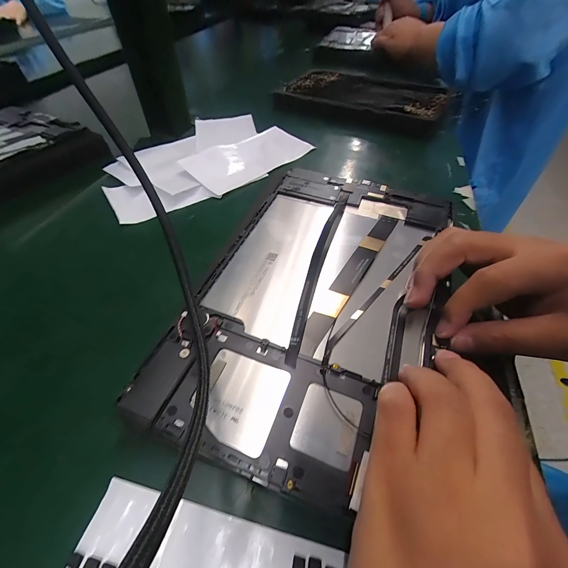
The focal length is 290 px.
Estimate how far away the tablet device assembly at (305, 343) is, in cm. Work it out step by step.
Opposite edges: (374, 181), (229, 470)
Physical size ≈ 21.2 cm
Apparent size = sqrt((374 - 229)^2 + (470 - 181)^2) = 323 px
Distance from the camera = focal length * physical size / apparent size = 290 * 21.2 / 323 = 19.0 cm
